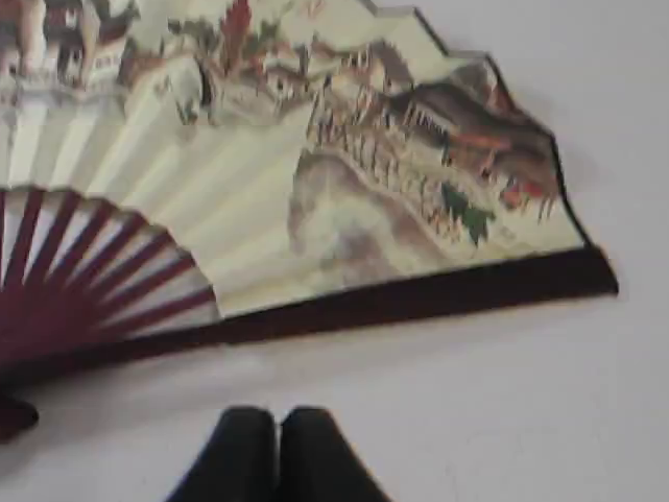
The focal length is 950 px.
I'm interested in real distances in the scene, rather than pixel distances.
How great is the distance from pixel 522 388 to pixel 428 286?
2.56 inches

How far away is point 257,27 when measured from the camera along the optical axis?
1.776 ft

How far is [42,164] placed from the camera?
1.589 feet

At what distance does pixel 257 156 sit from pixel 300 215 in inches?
1.71

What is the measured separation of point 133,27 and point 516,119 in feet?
0.722

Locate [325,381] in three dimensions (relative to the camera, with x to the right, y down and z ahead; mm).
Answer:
(-4, 60, 437)

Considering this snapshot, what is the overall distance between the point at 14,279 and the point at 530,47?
311 mm

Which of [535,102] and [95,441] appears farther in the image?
[535,102]

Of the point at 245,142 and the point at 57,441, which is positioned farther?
the point at 245,142

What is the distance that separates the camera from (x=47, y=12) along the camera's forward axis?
0.535 meters

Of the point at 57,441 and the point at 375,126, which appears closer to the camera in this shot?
the point at 57,441

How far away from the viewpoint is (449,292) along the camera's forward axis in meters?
0.462

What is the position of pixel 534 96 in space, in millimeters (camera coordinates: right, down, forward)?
(110, -85, 529)

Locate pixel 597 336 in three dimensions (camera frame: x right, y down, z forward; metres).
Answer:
(0.124, 0.040, 0.457)

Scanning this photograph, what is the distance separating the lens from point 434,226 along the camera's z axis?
482mm

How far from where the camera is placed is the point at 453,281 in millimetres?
466

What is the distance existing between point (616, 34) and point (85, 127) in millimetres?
304

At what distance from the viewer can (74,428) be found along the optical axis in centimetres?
42.1

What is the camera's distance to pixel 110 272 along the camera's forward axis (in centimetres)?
44.8

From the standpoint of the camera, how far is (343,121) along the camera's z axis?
0.512 metres

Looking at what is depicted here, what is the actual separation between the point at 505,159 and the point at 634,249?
79mm
